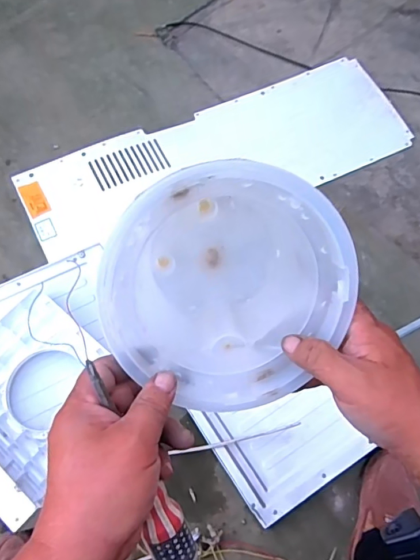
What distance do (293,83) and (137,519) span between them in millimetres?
1040

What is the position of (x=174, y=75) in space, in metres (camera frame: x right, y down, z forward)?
(-0.079, -0.457, 1.043)

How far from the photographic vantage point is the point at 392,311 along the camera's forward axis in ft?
2.733

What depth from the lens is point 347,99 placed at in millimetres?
1027

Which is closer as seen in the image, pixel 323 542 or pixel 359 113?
pixel 323 542

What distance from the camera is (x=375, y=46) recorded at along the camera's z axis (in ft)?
3.773

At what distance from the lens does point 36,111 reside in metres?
0.981

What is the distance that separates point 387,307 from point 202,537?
532mm

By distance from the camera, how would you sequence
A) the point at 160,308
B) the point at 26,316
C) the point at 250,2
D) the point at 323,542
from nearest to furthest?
the point at 160,308 → the point at 323,542 → the point at 26,316 → the point at 250,2

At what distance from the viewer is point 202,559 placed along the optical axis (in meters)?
0.665

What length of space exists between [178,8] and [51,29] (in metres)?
0.306

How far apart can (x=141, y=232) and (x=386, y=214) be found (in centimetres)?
77.9

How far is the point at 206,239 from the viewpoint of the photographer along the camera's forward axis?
405mm

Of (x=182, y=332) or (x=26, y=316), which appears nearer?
(x=182, y=332)

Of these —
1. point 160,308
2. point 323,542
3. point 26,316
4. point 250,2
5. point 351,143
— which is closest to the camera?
point 160,308

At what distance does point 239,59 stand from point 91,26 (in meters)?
0.355

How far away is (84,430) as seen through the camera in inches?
9.98

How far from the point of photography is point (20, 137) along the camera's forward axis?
0.962 metres

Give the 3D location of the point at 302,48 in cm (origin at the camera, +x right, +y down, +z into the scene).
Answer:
(22.7, -56.2, 114.2)

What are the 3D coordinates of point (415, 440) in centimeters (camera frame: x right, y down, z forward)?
(13.2, 10.4, 27.2)

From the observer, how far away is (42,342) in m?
0.754

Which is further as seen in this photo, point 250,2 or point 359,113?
point 250,2

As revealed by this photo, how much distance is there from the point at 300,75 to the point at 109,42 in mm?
450
